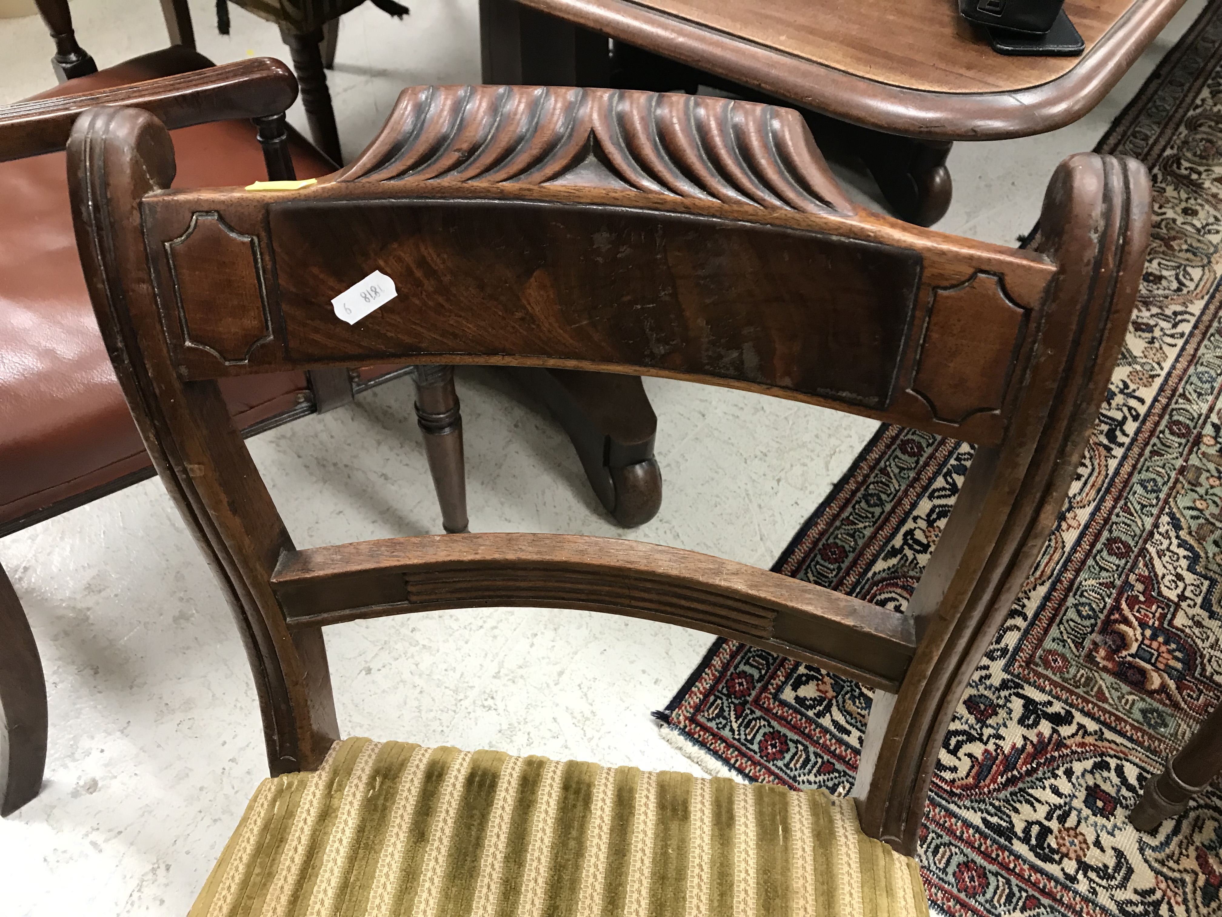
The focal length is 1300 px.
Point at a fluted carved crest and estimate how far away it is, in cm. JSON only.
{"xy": [602, 144], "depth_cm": 59.8}
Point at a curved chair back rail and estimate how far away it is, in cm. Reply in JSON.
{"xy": [612, 300], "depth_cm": 63.1}
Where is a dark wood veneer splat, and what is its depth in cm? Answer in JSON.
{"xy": [602, 292], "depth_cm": 63.0}
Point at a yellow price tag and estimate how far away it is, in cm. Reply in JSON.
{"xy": [281, 185], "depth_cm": 62.2}
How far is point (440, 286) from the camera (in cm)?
63.6
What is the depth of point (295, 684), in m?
0.801
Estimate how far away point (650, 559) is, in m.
0.751
